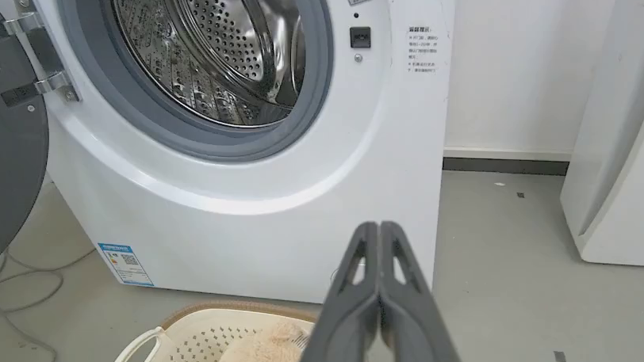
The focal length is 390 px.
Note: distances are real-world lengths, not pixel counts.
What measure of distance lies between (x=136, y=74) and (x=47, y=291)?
1.877 feet

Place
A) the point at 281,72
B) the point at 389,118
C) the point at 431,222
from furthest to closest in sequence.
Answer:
the point at 281,72 → the point at 431,222 → the point at 389,118

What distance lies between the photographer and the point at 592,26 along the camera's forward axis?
78.1cm

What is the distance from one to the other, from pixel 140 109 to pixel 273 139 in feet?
0.643

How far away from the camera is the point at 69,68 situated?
57.1 cm

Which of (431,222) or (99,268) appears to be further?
(99,268)

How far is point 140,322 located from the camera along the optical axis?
774mm

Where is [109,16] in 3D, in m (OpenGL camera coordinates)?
(-0.283, 0.221, -0.574)

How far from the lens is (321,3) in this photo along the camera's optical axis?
1.422ft

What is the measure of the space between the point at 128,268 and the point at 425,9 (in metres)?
0.701

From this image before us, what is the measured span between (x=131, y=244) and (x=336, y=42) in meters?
0.527

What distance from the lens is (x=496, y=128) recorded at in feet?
3.169

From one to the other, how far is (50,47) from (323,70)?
363 mm

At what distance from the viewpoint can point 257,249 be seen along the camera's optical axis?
0.659m

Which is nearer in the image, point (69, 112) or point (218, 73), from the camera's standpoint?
point (69, 112)

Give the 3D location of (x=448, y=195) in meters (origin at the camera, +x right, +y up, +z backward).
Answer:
(0.325, -0.035, -0.981)

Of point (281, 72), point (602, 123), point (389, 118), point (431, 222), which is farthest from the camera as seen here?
point (281, 72)

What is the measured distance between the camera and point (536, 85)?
88.1 cm

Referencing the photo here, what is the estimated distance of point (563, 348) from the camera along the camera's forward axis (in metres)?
0.592

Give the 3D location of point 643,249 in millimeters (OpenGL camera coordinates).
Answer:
(606, -128, -658)

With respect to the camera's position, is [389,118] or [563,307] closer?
[389,118]

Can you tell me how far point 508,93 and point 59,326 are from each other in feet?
3.559

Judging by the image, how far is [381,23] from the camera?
42.2 centimetres
